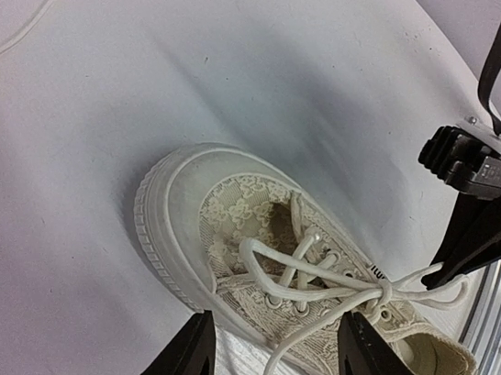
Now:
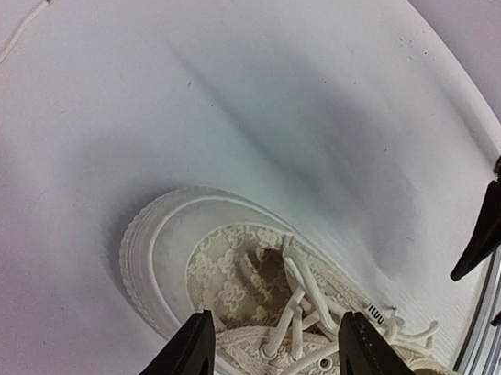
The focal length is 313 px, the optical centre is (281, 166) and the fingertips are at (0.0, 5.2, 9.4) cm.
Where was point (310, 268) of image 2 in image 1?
[316, 224]
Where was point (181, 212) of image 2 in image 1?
[197, 159]
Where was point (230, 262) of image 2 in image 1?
[240, 212]
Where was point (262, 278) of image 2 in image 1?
[270, 232]
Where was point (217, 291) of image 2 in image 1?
[226, 238]
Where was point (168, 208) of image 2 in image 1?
[185, 155]
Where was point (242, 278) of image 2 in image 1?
[251, 230]
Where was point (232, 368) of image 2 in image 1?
[238, 315]
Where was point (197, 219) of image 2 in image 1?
[212, 166]
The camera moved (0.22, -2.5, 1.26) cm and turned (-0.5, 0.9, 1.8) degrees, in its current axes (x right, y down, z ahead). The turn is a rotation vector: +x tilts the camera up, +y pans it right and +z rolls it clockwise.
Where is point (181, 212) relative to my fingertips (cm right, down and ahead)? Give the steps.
Match in image 1: (197, 159)
Lens distortion: small
With the camera's turn undone = (197, 159) rotated by (0.5, -0.9, -1.8) degrees = (191, 159)
Disparity in y = 159 − 212 = -53 px
Pixels from centre = 159 − 166 = -7 px
Depth = (focal length × move down − pixels from centre × move ahead) / disparity = (313 × (-2.5) − (-7) × 1.26) / (-53) = (-782.5 − (-8.82)) / (-53) = -773.68 / (-53) = 14.6 cm
Right of the camera ≈ -4.9 cm
Down from the camera ≈ 2.2 cm
From the fingertips = (right, down, depth) − fingertips = (-4.9, 2.2, 14.6) − (0.0, 5.2, 9.4) = (-4.9, -3.0, 5.2) cm
Between the fingers? no
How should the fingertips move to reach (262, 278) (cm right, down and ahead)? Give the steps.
Match in image 1: (270, 232)
Lens distortion: too large to triangulate
Estimated depth ≈ 16.6 cm
Right of the camera ≈ -1.0 cm
Down from the camera ≈ 6.2 cm
From the fingertips = (right, down, depth) − fingertips = (-1.0, 6.2, 16.6) − (0.0, 5.2, 9.4) = (-1.0, 1.0, 7.2) cm
Between the fingers? no
